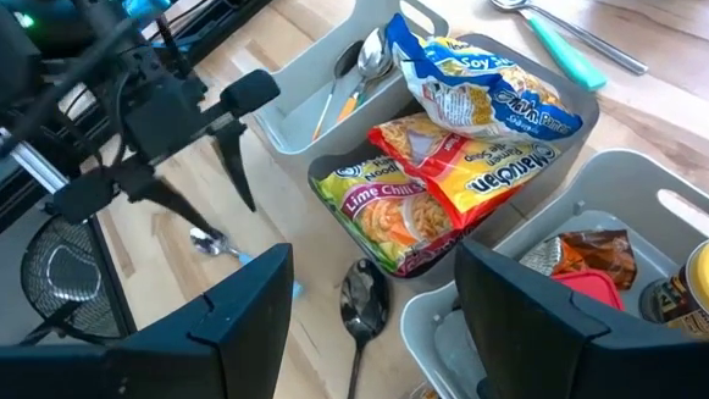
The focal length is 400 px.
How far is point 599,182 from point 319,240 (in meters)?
0.242

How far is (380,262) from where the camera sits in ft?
0.930

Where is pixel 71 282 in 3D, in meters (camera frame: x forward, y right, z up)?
(1.058, -0.777, -0.228)

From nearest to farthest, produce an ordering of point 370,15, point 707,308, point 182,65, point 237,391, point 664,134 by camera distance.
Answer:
point 237,391
point 707,308
point 664,134
point 370,15
point 182,65

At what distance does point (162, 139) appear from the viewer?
10.66 inches

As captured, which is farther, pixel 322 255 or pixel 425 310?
pixel 322 255

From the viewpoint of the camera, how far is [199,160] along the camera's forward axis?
19.60 inches

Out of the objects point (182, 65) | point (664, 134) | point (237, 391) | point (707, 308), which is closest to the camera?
point (237, 391)

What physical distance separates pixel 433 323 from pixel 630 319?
0.256 m

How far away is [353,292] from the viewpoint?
0.331 metres

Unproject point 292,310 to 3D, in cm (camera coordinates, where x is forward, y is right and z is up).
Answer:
(37.1, -5.8, -10.4)

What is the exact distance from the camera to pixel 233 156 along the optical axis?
327 mm

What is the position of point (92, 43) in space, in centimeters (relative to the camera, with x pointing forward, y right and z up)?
(26.3, -18.0, 10.7)

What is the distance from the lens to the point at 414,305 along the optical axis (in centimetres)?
26.5

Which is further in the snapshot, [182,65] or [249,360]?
[182,65]

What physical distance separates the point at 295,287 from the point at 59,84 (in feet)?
0.809

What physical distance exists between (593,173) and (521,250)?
7.5cm

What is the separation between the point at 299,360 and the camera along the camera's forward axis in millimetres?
349

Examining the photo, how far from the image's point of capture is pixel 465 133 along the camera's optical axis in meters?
0.292

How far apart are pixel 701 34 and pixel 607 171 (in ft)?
0.674

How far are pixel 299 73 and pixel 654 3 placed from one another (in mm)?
362

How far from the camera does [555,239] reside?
0.943 feet
